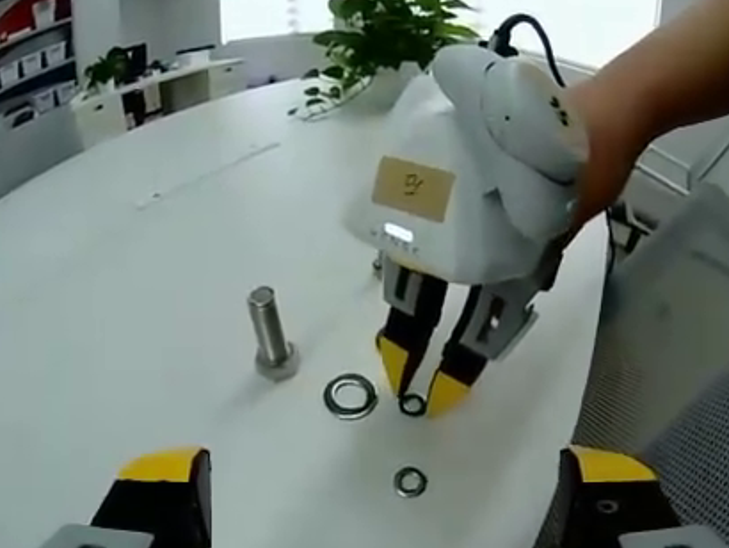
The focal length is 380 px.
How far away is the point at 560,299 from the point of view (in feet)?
1.071

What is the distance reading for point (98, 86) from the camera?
222.4 centimetres

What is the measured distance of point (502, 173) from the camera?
0.305ft

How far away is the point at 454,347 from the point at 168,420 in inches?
7.72

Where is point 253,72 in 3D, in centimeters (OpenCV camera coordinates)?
(-112.0, -203.4, 328.4)

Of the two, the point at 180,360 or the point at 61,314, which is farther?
the point at 61,314

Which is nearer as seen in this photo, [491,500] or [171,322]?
[491,500]

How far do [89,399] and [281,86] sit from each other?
1.303 meters

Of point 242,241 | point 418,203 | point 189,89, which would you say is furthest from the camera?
point 189,89

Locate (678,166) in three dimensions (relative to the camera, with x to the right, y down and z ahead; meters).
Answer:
(1.675, -0.607, 1.442)

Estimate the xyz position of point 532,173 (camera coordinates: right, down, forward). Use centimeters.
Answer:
(4.3, -2.6, 8.8)

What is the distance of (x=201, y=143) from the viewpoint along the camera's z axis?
2.319 ft

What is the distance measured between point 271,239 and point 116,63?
3215 millimetres

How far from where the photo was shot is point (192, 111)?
39.15 inches

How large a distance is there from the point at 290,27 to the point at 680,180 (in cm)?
332.0

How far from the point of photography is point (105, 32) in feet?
9.240

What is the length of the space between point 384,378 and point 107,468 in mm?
209

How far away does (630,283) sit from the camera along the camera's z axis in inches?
12.66

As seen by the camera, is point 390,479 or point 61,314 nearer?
point 390,479

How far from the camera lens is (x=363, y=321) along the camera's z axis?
0.303 metres

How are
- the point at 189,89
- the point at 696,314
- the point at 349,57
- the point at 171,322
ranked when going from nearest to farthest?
the point at 696,314 < the point at 171,322 < the point at 349,57 < the point at 189,89

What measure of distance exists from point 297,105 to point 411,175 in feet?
3.131

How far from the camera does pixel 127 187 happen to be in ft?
1.789
